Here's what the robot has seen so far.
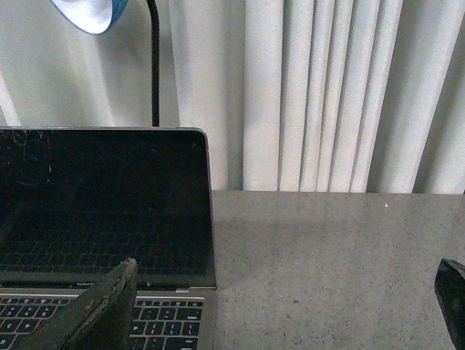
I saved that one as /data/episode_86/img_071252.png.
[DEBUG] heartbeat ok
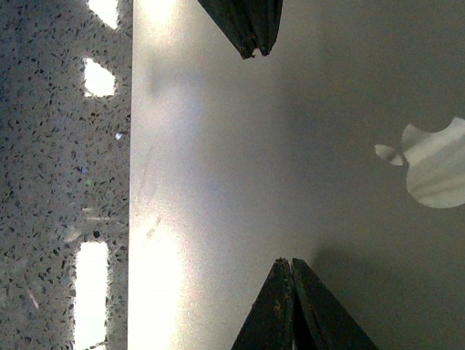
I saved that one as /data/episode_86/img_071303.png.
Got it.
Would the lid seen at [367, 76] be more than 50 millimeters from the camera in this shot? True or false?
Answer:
True.
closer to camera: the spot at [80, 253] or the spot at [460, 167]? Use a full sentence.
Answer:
Of the spot at [80, 253] and the spot at [460, 167], the one in front from the camera's view is the spot at [460, 167].
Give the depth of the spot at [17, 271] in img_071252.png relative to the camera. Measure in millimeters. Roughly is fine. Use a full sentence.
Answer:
In camera coordinates, the spot at [17, 271] in img_071252.png has a depth of 416 millimeters.
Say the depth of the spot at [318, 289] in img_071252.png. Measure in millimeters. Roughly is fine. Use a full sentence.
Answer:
Relative to the camera, the spot at [318, 289] in img_071252.png sits at a depth of 429 millimeters.
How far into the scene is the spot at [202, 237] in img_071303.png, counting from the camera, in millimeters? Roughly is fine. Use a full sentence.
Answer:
Judging by eye, the spot at [202, 237] in img_071303.png is 117 millimeters from the camera.
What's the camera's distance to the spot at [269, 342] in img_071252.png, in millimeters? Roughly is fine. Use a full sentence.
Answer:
The spot at [269, 342] in img_071252.png lies at roughly 368 millimeters from the camera.
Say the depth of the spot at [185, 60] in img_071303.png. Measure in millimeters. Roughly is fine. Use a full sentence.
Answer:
The spot at [185, 60] in img_071303.png lies at roughly 139 millimeters from the camera.
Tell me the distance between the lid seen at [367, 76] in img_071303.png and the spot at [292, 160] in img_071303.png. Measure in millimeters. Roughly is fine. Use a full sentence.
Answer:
The estimated distance from the spot at [292, 160] in img_071303.png to the lid seen at [367, 76] in img_071303.png is 40 millimeters.
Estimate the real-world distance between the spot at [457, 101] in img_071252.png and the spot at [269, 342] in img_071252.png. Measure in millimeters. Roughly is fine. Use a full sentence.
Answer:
The real-world distance between the spot at [457, 101] in img_071252.png and the spot at [269, 342] in img_071252.png is approximately 465 millimeters.
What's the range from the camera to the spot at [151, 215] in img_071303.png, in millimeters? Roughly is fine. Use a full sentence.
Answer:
The spot at [151, 215] in img_071303.png appears at a camera distance of 127 millimeters.
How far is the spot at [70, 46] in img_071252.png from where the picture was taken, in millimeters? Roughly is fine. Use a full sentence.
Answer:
The spot at [70, 46] in img_071252.png appears at a camera distance of 574 millimeters.
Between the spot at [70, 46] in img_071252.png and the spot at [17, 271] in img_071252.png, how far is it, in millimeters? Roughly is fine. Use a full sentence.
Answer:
distance from the spot at [17, 271] in img_071252.png to the spot at [70, 46] in img_071252.png is roughly 345 millimeters
